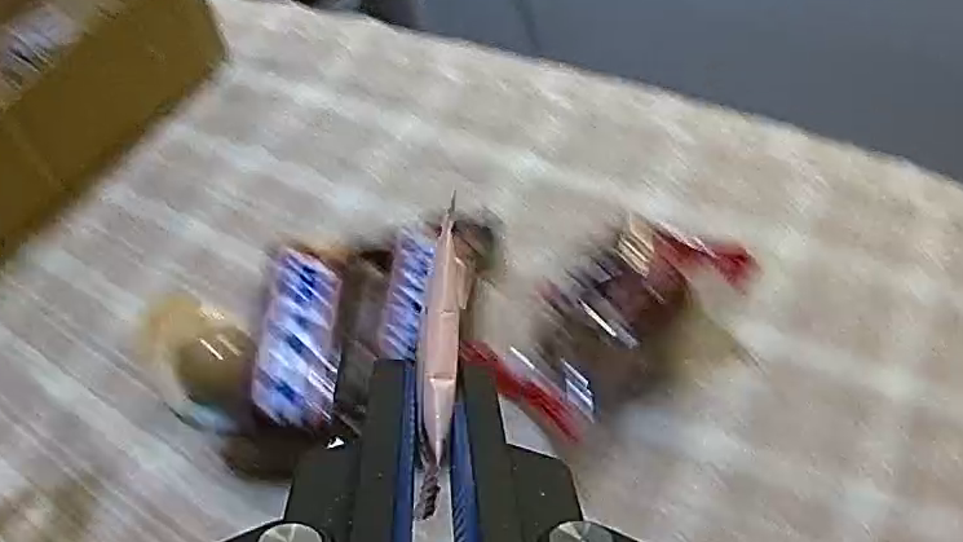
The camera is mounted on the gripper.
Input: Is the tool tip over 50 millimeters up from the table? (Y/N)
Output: Y
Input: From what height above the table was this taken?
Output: 212 millimeters
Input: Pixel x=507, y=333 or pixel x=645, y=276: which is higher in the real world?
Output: Pixel x=645, y=276
